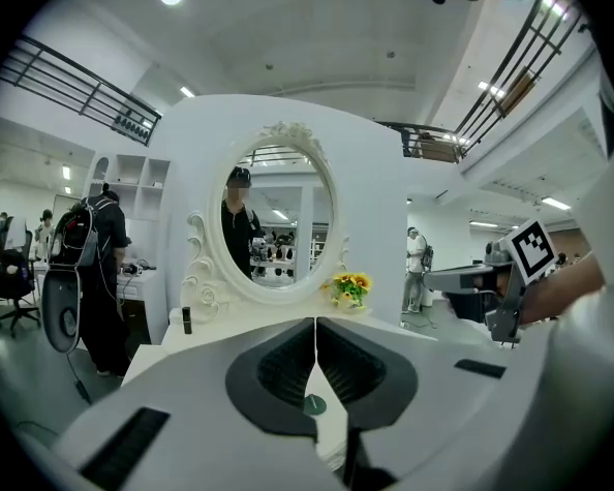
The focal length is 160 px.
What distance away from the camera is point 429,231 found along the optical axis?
3.243m

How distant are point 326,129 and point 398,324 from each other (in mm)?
1507

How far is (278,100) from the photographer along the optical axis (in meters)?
1.221

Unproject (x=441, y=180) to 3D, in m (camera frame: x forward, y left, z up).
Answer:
(2.421, -2.738, 1.333)

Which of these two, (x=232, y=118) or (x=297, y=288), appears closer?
(x=297, y=288)

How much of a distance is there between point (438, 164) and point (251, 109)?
3.172m

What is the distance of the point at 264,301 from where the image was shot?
0.499 meters

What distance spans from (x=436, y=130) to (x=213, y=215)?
412.7 centimetres

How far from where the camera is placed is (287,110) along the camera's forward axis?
1.180 m

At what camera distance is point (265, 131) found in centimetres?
47.9

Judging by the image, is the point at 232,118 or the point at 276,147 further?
the point at 232,118

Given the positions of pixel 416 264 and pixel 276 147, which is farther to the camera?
pixel 416 264

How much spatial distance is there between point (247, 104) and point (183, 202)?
128.2 cm

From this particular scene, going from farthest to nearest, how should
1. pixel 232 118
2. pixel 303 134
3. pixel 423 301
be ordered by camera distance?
pixel 423 301 → pixel 232 118 → pixel 303 134

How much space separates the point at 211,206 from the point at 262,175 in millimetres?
3202

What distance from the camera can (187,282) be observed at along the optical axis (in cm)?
38.0

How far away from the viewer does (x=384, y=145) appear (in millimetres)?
914

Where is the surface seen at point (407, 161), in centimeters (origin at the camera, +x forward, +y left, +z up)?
(238.0, -186.7, 156.8)

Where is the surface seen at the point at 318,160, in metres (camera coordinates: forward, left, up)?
(0.631, -0.050, 0.372)

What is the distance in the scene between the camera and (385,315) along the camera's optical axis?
0.857 metres

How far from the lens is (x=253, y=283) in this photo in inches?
19.13

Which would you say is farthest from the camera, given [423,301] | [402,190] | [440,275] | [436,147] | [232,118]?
[423,301]

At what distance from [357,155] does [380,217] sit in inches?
17.16
